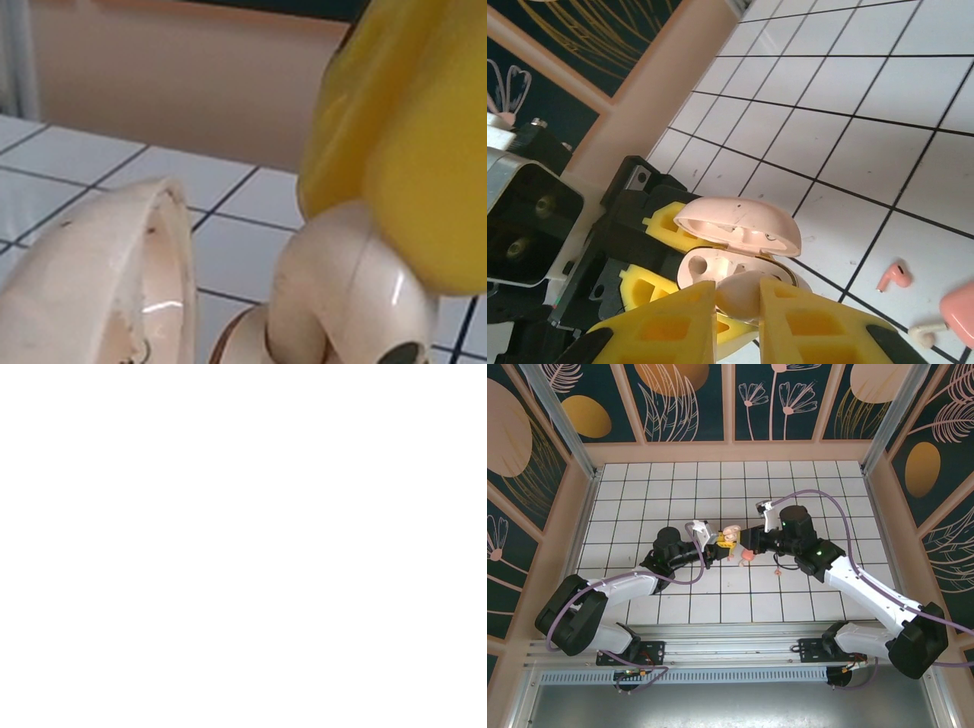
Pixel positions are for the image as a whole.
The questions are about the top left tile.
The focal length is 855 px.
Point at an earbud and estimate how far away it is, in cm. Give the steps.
Position in the image: (350, 304)
Opposite edges: (275, 277), (436, 310)
Apparent size = √((436 − 275)² + (310 − 277)²) = 164 px
True size ≈ 1.6 cm
Depth = focal length × true size / apparent size = 855 × 1.6 / 164 = 8.3 cm
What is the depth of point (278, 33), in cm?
71.1
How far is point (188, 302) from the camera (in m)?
0.096
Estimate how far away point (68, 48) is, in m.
0.789
